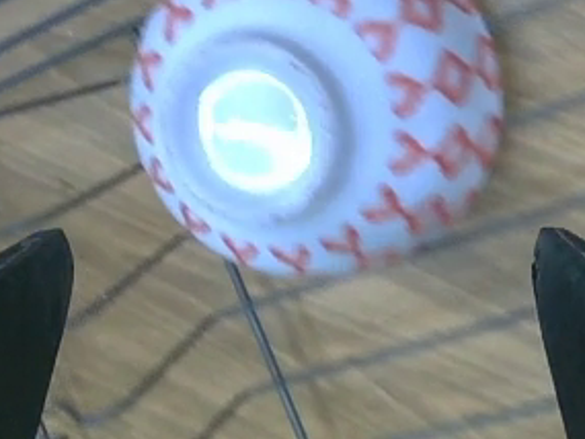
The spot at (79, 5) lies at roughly 29.6 cm from the camera.
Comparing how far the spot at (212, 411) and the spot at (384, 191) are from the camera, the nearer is the spot at (384, 191).
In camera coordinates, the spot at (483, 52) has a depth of 22.9 cm.
